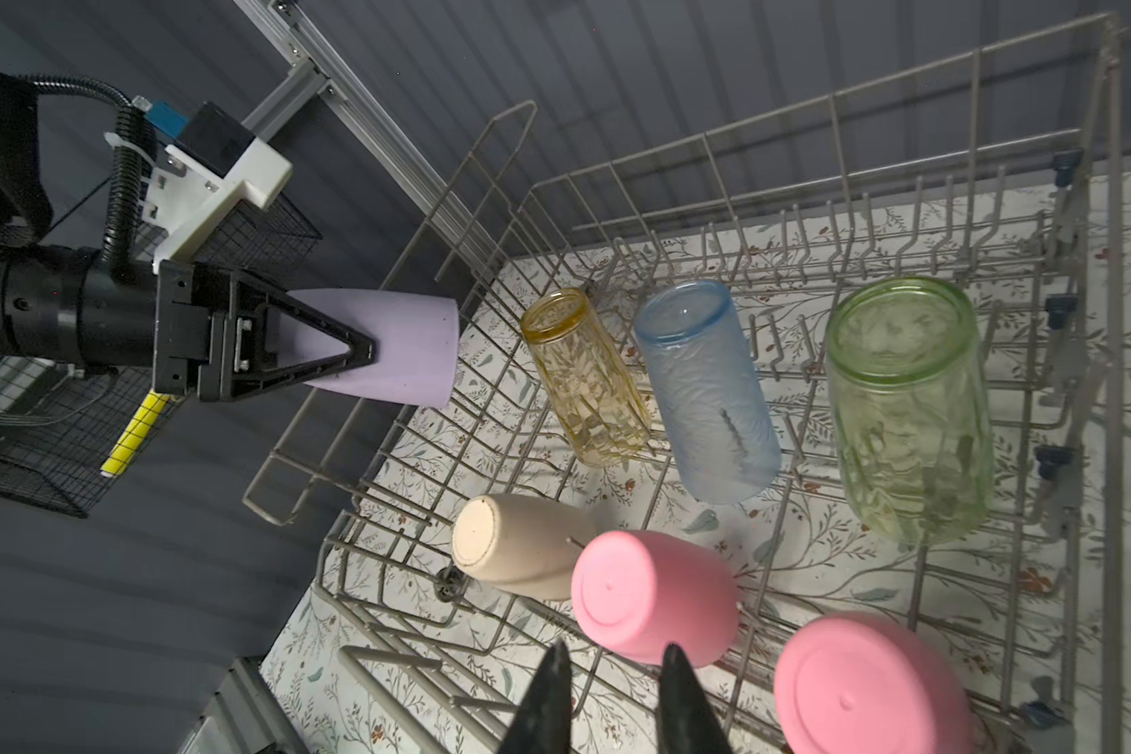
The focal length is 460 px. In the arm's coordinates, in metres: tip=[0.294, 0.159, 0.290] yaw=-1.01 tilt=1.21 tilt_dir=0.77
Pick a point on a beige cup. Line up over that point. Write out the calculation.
Beige cup: at (511, 544)
Where the gripper would land: (781, 745)
Gap right in the image ≈ -0.166 m
Gap up in the image ≈ 0.116 m
Image right, in the arm's axes = (cos(yaw), sin(yaw)) = (cos(-1.01), sin(-1.01)) = (0.532, -0.847)
Image up, in the arm's axes = (-sin(yaw), cos(yaw)) = (0.847, 0.532)
Move = gap right × image right + gap up × image up = -0.166 × (0.532, -0.847) + 0.116 × (0.847, 0.532) = (0.010, 0.202) m
Target = tip + move = (0.294, 0.159) + (0.010, 0.202) = (0.304, 0.361) m
Length of the move = √(0.010² + 0.202²) = 0.202 m
Lined up before moving (within 0.02 m)? 0.202 ≥ 0.02, so no
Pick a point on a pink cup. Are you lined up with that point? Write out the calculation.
Pink cup: at (654, 588)
Where the gripper would land: (781, 745)
Gap right in the image ≈ -0.052 m
Gap up in the image ≈ 0.066 m
Image right, in the arm's axes = (cos(yaw), sin(yaw)) = (cos(-1.01), sin(-1.01)) = (0.532, -0.847)
Image up, in the arm's axes = (-sin(yaw), cos(yaw)) = (0.847, 0.532)
Move = gap right × image right + gap up × image up = -0.052 × (0.532, -0.847) + 0.066 × (0.847, 0.532) = (0.028, 0.079) m
Target = tip + move = (0.294, 0.159) + (0.028, 0.079) = (0.322, 0.238) m
Length of the move = √(0.028² + 0.079²) = 0.084 m
Lined up (within 0.02 m)? 0.084 ≥ 0.02, so no
